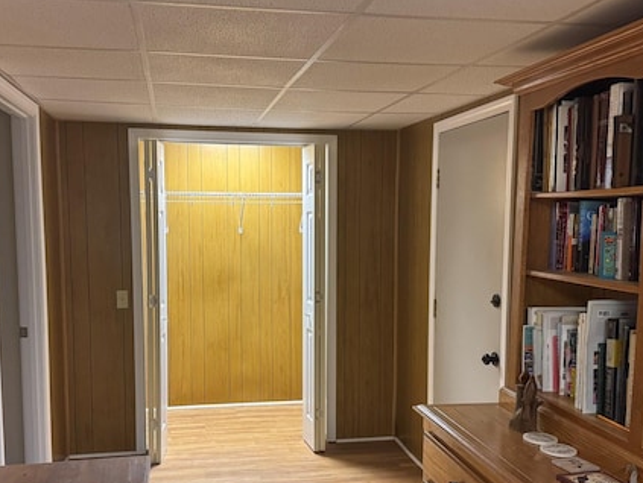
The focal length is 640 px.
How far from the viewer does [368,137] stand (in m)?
4.37

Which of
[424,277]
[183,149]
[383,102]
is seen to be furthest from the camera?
[183,149]

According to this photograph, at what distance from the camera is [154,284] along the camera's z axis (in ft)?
13.3

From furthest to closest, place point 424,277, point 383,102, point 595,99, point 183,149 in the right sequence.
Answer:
point 183,149
point 424,277
point 383,102
point 595,99

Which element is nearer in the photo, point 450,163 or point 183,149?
point 450,163

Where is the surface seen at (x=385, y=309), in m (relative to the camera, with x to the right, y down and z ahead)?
(0.45, 0.48, 4.47)

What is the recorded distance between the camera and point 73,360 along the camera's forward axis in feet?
13.1

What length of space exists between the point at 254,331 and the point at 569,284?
11.3ft

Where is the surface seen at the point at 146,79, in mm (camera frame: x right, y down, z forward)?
(-746, -686, 2737)

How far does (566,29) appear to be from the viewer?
81.6 inches

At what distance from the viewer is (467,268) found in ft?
11.1

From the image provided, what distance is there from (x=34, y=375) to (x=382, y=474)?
7.01 ft

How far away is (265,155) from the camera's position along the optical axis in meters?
5.32

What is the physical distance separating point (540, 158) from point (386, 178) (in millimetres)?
2173

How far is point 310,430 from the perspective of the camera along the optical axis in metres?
4.31

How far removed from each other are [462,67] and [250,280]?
3166mm

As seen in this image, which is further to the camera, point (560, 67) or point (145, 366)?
point (145, 366)

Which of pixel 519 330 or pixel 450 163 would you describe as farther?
pixel 450 163

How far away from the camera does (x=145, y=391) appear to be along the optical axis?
403cm

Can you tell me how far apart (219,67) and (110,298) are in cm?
205

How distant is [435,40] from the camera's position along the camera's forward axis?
217 cm

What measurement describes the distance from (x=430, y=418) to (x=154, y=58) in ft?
5.43

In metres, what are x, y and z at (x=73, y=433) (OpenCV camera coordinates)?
(-1.61, 1.24, 3.99)
